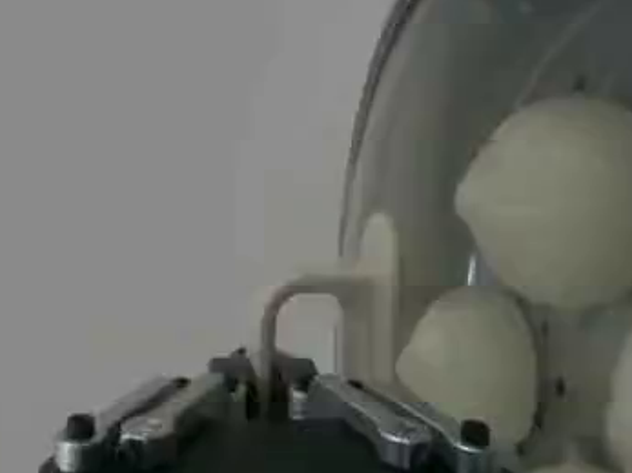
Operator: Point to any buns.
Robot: column 563, row 199
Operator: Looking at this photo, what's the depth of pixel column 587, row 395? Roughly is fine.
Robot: around 0.27 m
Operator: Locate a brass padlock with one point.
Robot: No brass padlock in view, so I can't say.
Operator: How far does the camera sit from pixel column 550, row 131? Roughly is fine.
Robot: around 0.25 m
